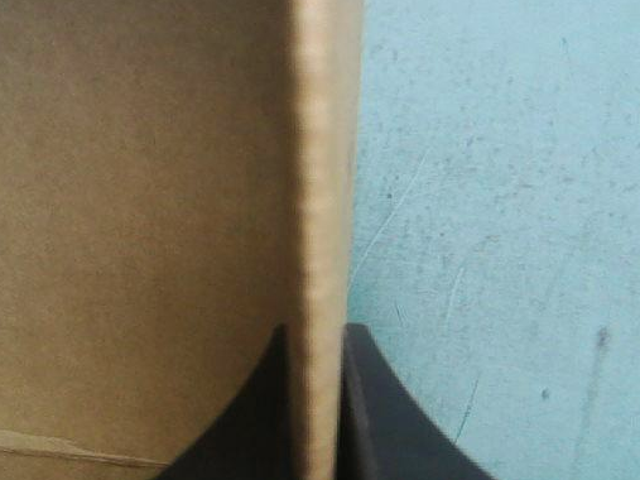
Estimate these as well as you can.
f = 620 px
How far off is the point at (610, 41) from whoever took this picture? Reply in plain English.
It's roughly 12.2 inches from the lens.
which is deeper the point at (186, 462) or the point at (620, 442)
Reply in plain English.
Looks like the point at (620, 442).
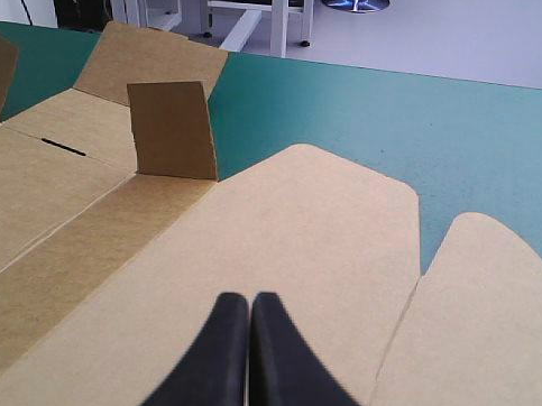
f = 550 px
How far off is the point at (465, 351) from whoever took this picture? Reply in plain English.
It's roughly 14.5 inches from the lens.
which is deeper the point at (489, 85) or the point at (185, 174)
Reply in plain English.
Looks like the point at (489, 85).
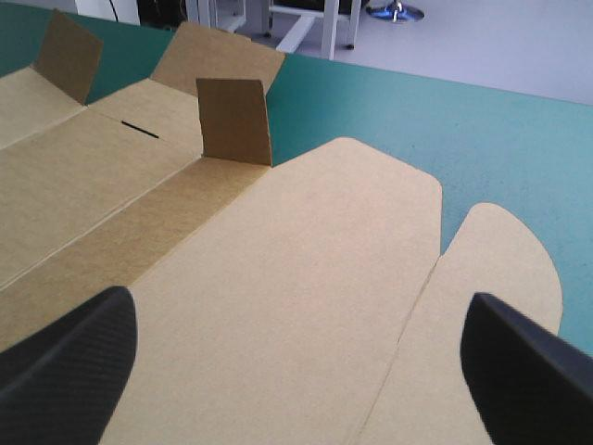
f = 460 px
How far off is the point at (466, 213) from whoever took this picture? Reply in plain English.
It's roughly 17.9 inches from the lens.
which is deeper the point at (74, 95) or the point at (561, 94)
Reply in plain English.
Looks like the point at (561, 94).
